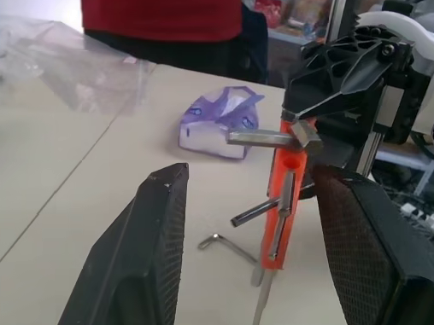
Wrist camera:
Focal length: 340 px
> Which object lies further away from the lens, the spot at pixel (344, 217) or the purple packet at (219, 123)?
the purple packet at (219, 123)
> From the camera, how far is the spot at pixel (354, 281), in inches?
2.8in
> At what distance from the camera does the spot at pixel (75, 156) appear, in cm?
37.8cm
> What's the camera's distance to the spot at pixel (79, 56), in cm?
56.0cm
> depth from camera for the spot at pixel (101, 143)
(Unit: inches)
16.0in
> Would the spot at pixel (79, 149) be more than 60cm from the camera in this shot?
no
